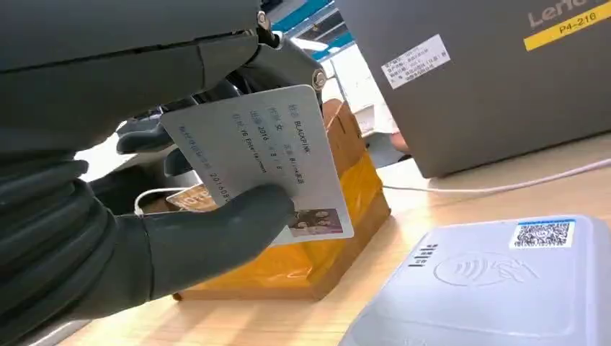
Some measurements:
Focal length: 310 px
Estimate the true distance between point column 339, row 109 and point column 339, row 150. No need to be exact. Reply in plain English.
As the crow flies, point column 339, row 109 to point column 339, row 150 is 2 in.
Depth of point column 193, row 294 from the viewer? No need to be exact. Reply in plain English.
Point column 193, row 294 sits 13 in from the camera.
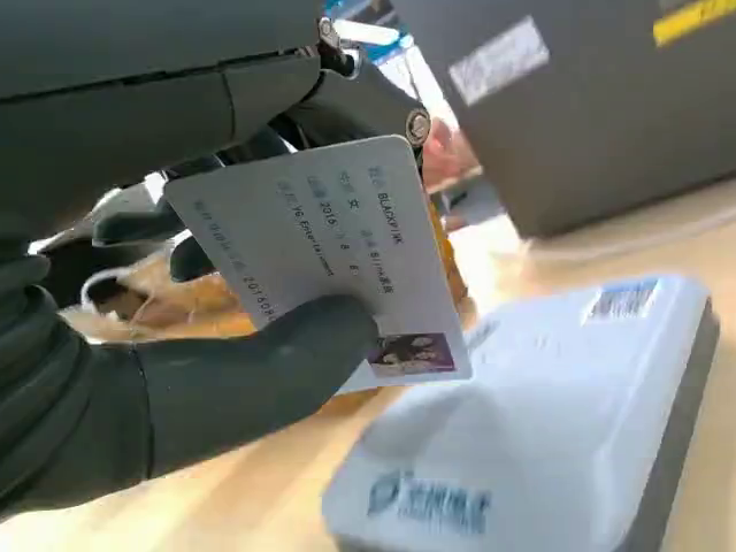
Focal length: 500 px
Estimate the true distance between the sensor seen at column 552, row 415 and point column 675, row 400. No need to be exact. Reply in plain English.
As the crow flies, the sensor seen at column 552, row 415 to point column 675, row 400 is 1 in.
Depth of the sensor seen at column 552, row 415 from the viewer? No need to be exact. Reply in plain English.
The sensor seen at column 552, row 415 sits 5 in from the camera.
